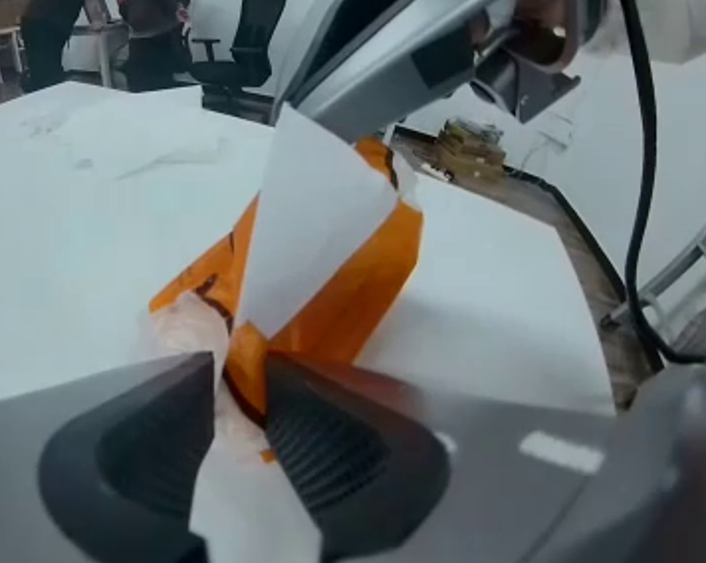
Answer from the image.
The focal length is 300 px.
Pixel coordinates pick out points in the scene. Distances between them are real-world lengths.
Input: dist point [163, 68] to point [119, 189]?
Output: 182.1cm
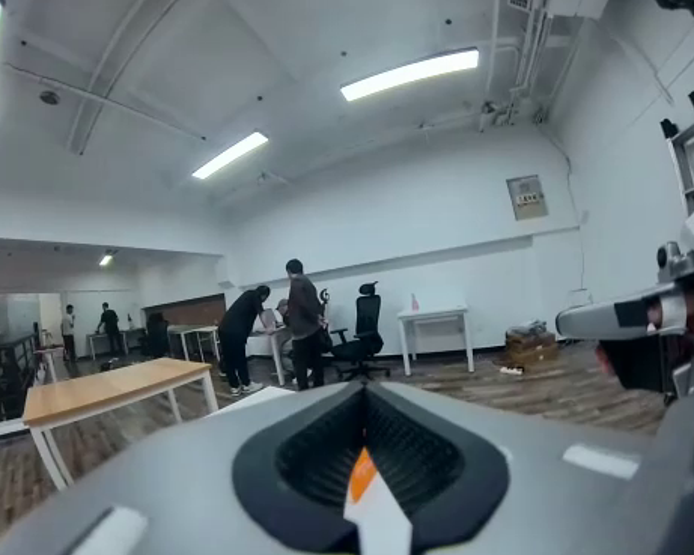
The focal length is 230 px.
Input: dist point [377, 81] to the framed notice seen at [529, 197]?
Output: 212.1cm
